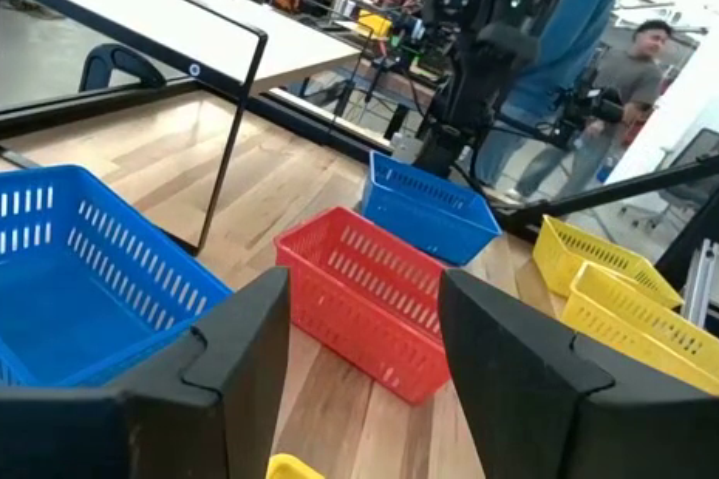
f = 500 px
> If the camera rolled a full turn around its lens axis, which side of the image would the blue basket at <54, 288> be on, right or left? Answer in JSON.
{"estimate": "left"}
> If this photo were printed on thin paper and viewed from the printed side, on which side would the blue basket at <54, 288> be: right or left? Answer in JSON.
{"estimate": "left"}
